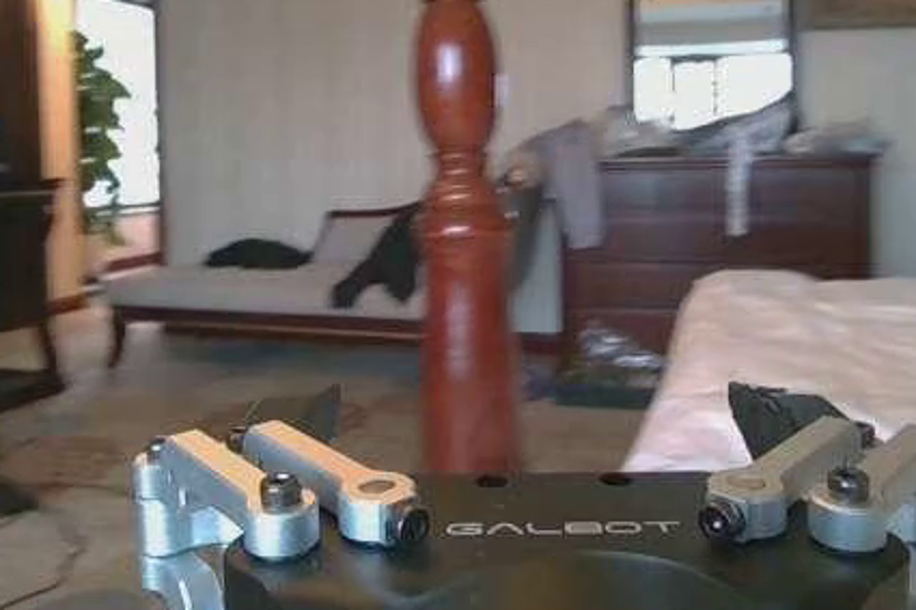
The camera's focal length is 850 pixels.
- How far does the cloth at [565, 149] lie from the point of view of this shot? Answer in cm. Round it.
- Approximately 328 cm.
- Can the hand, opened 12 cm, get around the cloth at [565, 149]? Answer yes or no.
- No.
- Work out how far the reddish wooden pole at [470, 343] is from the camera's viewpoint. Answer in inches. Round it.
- Approximately 30 in.
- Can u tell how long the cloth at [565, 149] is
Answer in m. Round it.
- Approximately 0.47 m.
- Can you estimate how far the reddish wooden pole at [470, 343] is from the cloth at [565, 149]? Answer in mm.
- Approximately 2563 mm.
